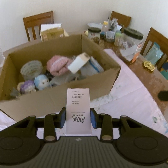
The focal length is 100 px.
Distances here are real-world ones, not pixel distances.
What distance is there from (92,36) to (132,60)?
0.25 m

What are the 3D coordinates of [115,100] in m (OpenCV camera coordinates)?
(0.093, 0.048, 0.274)

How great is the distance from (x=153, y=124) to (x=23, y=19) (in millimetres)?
1450

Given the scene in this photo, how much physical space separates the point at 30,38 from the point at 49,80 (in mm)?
1110

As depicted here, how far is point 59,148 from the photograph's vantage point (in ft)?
0.15

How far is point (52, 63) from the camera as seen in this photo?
0.26 m

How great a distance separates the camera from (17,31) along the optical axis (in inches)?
34.47

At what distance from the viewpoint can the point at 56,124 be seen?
3.83 inches

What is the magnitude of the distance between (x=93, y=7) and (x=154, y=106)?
1415 millimetres

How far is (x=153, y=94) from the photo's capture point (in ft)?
0.97

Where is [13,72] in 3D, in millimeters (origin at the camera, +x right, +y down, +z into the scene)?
(-245, -43, 266)

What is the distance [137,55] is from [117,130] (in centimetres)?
35.3

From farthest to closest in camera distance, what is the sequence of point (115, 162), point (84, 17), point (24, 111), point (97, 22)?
point (97, 22), point (84, 17), point (24, 111), point (115, 162)

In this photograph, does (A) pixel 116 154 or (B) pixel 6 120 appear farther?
(B) pixel 6 120

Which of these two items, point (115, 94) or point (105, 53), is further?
point (115, 94)

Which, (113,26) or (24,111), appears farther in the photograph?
(113,26)

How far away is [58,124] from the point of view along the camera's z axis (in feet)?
0.32

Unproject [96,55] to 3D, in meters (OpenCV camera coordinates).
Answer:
(0.040, -0.089, 0.294)

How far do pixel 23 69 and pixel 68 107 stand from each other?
0.827 feet

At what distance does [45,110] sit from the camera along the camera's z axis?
0.21 meters

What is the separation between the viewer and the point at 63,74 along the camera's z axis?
0.26m

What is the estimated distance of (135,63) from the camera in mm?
415

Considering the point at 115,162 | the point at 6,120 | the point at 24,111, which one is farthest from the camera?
the point at 6,120
